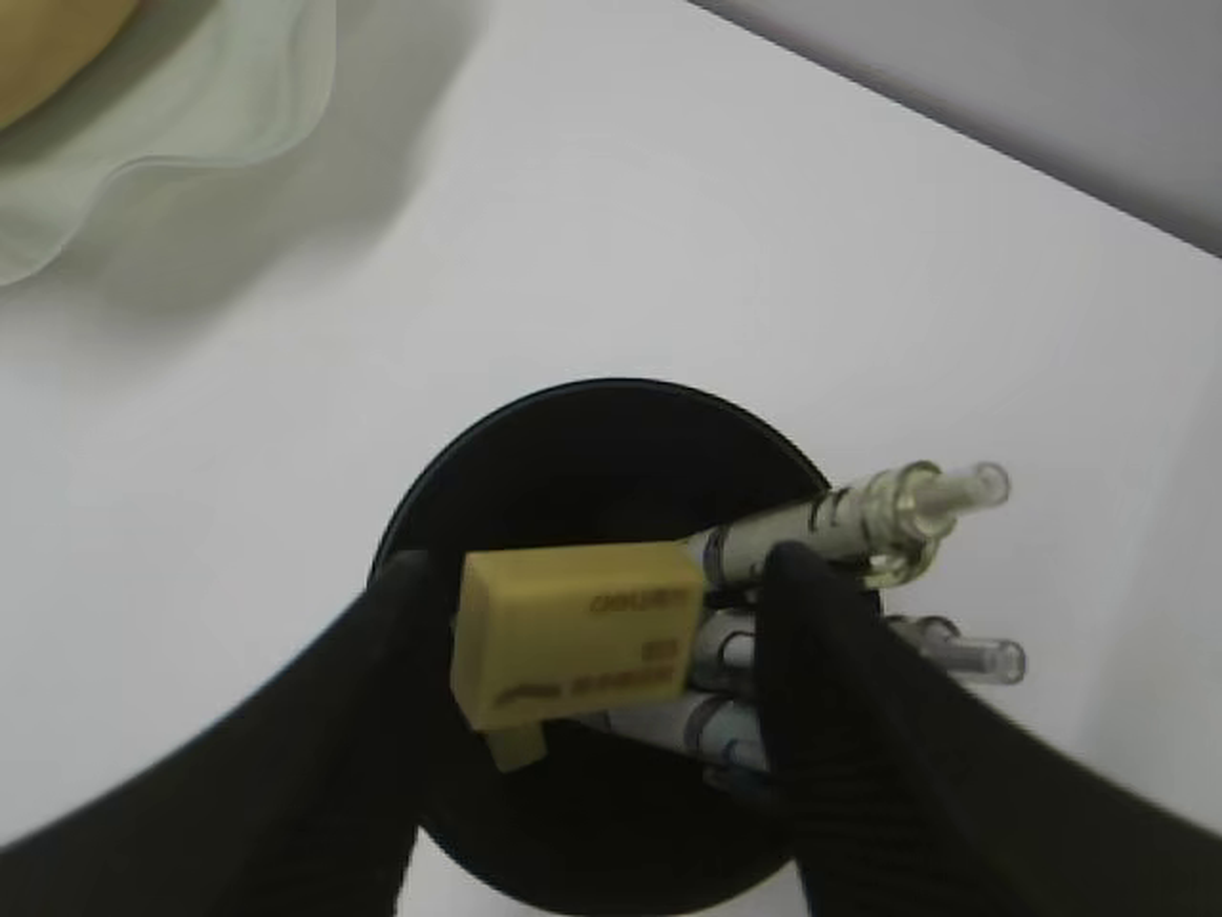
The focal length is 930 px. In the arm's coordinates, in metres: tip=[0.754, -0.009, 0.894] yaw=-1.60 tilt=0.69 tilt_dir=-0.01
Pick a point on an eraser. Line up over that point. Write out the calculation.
Eraser: at (566, 631)
Going straight down, the gripper lands at: (605, 625)
Offset right in the image ≈ -0.006 m
Offset up in the image ≈ -0.001 m
Image right, in the arm's axes = (cos(yaw), sin(yaw)) = (cos(-1.60), sin(-1.60)) = (-0.029, -1.000)
Image up, in the arm's axes = (-sin(yaw), cos(yaw)) = (1.000, -0.029)
Move = offset right × image right + offset up × image up = -0.006 × (-0.029, -1.000) + (-0.001) × (1.000, -0.029) = (-0.001, 0.006) m
Goal = tip + move = (0.754, -0.009) + (-0.001, 0.006) = (0.753, -0.003) m
Distance to move = √((-0.001)² + 0.006²) = 0.006 m
Lined up already (within 0.02 m)? 0.006 < 0.02, so yes
